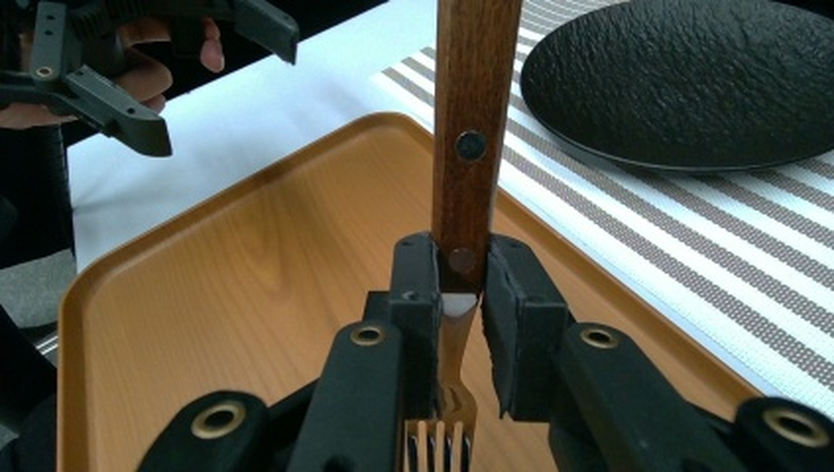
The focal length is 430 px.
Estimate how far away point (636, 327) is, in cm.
19.9
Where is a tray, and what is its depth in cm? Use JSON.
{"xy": [209, 309], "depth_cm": 25.9}
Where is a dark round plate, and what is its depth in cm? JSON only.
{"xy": [673, 83], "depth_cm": 30.1}
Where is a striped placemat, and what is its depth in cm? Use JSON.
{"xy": [713, 242], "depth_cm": 22.5}
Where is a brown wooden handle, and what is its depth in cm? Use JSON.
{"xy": [476, 22], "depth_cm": 7.2}
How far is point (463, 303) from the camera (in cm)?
9.7
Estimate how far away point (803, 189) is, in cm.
23.4
